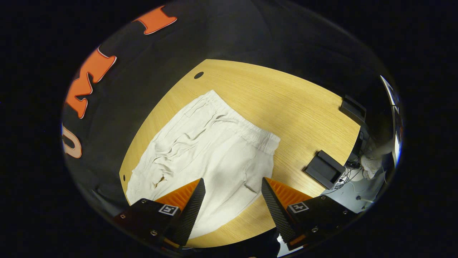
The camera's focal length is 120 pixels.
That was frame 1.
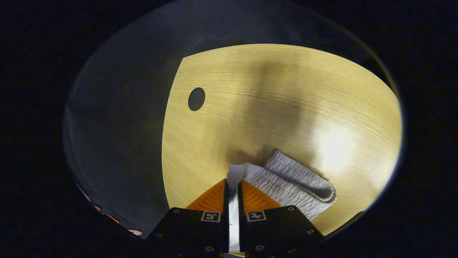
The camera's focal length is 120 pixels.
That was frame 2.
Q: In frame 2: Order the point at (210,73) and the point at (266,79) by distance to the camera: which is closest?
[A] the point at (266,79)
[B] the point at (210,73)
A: [A] the point at (266,79)
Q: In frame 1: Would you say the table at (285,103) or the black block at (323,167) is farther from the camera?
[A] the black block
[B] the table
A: [B] the table
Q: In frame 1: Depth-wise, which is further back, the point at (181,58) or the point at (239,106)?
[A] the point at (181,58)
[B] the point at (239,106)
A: [A] the point at (181,58)
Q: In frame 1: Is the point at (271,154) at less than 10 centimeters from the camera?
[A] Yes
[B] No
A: [B] No
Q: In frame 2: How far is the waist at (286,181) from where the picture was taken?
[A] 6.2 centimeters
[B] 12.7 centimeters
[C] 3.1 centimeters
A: [B] 12.7 centimeters
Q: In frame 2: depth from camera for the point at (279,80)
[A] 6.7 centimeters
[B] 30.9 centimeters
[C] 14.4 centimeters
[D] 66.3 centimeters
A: [C] 14.4 centimeters
